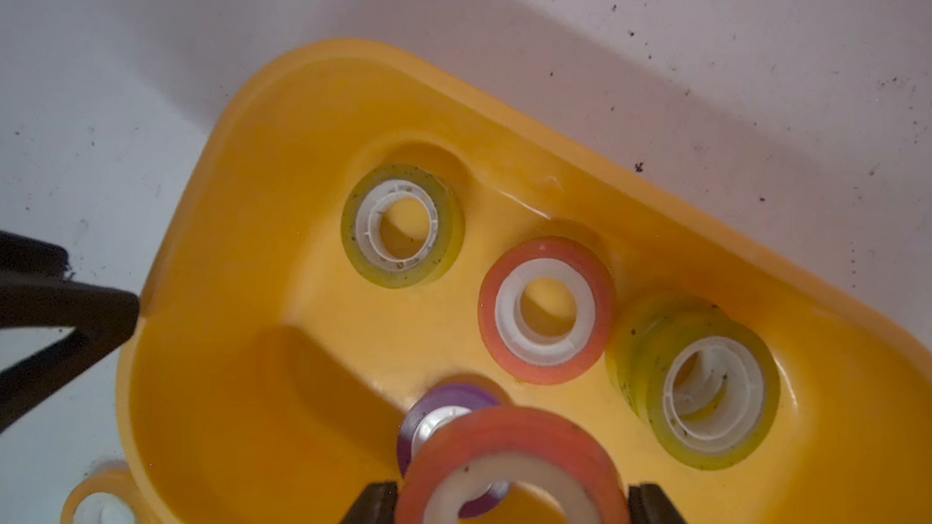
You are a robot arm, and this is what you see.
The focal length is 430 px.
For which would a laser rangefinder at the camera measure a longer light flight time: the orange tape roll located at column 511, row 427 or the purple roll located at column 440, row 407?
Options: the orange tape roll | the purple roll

the purple roll

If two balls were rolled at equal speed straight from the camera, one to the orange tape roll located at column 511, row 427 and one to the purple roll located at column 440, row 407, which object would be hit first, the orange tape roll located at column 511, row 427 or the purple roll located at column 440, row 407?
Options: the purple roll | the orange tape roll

the orange tape roll

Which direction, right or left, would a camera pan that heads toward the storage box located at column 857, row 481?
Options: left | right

right

